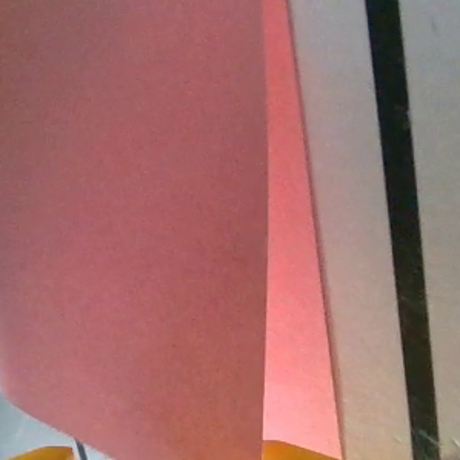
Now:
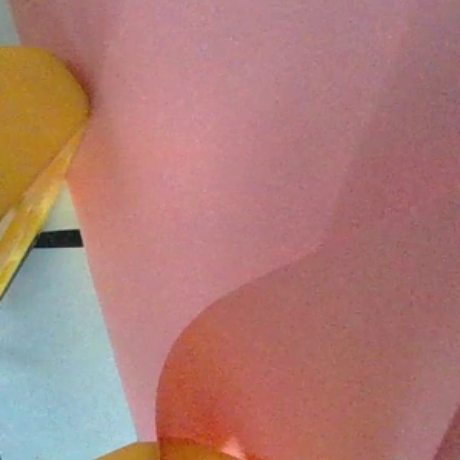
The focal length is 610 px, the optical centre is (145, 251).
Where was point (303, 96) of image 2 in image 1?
out of view
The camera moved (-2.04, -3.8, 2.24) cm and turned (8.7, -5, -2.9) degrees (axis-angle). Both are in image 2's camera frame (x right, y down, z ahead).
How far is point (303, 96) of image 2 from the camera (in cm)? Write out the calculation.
Same point in image 1: out of view, so can't triangulate
Depth by eye ≈ 7.6 cm
